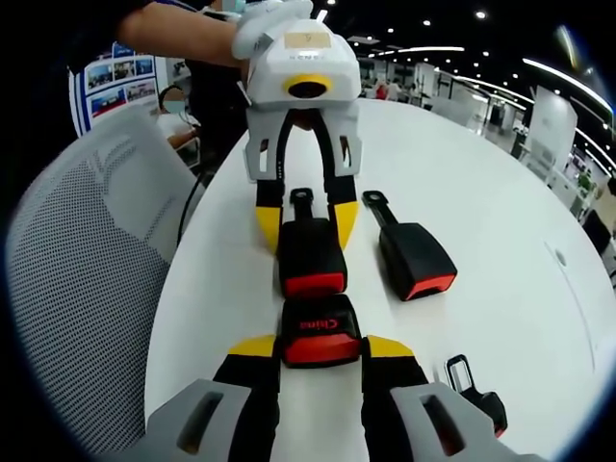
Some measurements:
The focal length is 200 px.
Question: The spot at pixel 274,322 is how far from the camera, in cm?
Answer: 14.7

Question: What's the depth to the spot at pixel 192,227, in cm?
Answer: 22.9

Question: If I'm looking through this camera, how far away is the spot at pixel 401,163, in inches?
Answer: 13.6

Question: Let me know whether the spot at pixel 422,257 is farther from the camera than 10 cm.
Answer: Yes.

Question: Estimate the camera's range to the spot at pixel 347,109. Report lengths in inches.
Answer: 5.8

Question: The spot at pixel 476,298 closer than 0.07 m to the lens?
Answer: No.

